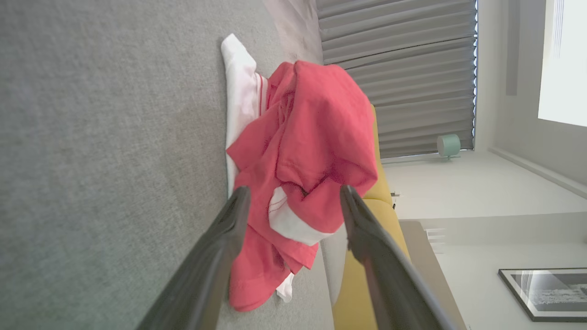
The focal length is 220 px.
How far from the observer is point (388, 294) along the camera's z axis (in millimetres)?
61

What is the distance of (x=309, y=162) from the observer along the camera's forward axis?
0.138 meters

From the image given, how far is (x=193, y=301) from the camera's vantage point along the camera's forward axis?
0.056 metres

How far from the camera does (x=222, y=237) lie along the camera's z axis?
0.075 metres

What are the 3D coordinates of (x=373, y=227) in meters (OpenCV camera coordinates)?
(0.029, 0.019, 0.080)

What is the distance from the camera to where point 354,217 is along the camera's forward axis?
0.086 meters

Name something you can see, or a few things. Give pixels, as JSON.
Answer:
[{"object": "pleated curtain", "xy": [399, 69]}]

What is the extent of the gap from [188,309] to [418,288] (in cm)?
5.9

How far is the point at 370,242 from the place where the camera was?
76 mm

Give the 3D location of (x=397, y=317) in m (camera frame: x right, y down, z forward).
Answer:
(0.026, 0.036, 0.056)

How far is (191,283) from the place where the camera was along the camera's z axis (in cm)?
6.0

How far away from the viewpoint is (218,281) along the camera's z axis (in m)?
0.067
